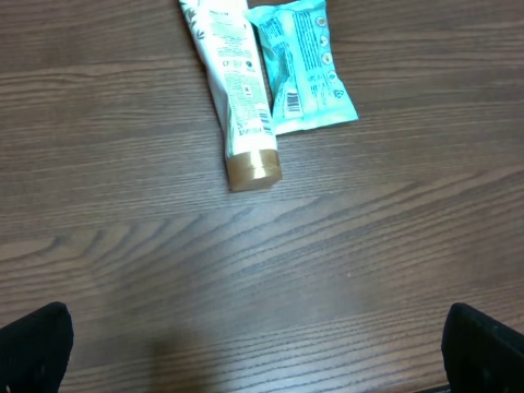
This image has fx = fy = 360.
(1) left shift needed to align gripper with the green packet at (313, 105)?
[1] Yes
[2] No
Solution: 2
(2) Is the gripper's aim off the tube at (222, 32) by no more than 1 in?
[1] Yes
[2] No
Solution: 2
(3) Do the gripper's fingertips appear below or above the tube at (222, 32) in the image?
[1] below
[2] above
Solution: 1
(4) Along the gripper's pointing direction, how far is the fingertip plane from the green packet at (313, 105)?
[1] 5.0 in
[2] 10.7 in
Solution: 2
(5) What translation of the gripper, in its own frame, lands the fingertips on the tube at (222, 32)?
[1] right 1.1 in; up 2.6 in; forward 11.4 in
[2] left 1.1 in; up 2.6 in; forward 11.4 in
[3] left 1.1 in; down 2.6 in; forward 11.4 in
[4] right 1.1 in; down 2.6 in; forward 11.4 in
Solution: 2
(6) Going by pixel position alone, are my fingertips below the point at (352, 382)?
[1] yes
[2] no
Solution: 2
